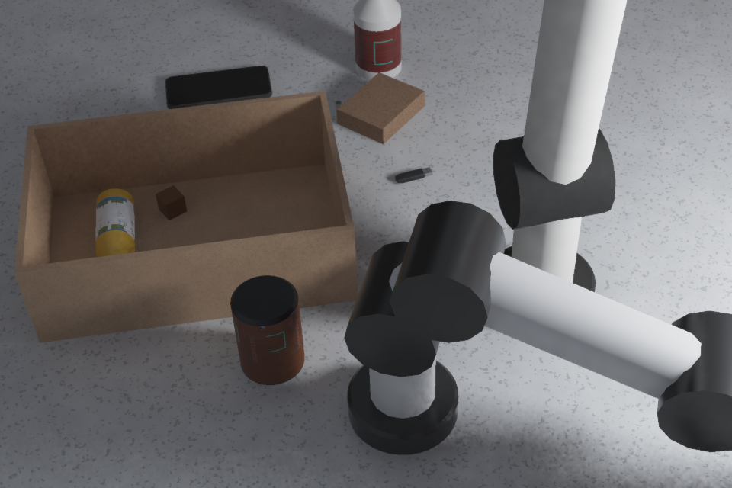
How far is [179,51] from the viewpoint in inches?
69.62

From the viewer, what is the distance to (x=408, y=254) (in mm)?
1082

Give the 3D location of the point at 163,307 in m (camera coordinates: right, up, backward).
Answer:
(-0.237, -0.075, -1.353)

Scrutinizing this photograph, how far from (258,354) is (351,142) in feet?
1.435

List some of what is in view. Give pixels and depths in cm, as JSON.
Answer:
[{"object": "USB stick", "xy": [413, 175], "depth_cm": 153.8}, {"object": "box", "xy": [380, 107], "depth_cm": 161.1}]

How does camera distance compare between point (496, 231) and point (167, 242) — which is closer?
point (496, 231)

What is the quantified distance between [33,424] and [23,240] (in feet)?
0.681

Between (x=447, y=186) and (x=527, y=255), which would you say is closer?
(x=527, y=255)

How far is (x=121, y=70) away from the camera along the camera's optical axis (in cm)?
173.8

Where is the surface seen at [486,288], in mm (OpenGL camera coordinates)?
(110, -41, -1055)

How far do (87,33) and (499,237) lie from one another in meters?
0.963

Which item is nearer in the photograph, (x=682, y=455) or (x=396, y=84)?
(x=682, y=455)

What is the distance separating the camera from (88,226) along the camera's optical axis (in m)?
1.497

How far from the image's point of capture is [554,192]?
120.7cm

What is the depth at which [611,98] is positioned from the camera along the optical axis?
1.654m

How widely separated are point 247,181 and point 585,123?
1.826ft

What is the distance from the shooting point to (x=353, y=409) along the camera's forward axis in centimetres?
123.8

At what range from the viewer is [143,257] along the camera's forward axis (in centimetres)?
129.1
